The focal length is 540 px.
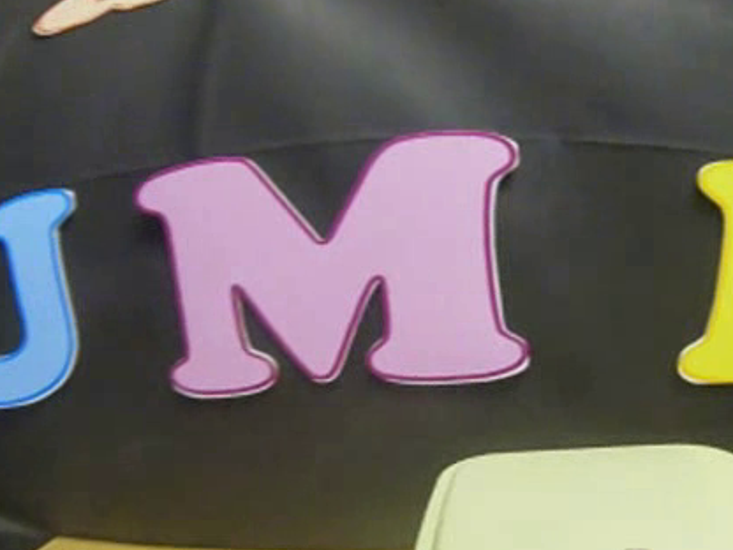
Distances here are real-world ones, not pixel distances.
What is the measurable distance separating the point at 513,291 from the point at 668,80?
0.30 metres

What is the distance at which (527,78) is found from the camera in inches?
17.60

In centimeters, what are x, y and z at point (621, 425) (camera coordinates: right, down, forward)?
(26.9, 17.3, 49.8)

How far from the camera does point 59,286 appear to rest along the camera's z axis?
1.846 feet

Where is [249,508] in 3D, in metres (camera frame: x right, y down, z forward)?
(-0.161, 0.317, 0.603)

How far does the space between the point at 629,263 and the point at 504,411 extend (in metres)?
0.21

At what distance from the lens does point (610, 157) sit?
17.70 inches

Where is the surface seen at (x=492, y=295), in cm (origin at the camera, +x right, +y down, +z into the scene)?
(11.7, 2.1, 49.3)

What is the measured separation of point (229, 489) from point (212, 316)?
9.94 inches

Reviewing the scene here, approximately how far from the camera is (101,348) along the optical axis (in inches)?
22.61

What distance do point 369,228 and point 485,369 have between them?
0.19 metres

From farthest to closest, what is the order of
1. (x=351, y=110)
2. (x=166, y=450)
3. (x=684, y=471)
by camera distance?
(x=166, y=450) → (x=351, y=110) → (x=684, y=471)

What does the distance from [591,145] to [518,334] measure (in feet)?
0.73

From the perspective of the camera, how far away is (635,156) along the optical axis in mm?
444

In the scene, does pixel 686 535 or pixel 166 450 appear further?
pixel 166 450

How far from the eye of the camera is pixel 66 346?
1.899 ft

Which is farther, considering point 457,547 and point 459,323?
point 459,323

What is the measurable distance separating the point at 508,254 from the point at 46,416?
633mm

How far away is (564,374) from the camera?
1.633ft

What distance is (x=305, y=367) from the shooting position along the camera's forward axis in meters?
0.54

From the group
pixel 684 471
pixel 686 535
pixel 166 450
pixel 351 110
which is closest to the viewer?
pixel 686 535

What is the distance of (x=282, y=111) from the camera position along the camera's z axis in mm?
485

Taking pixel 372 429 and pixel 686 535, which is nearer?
pixel 686 535
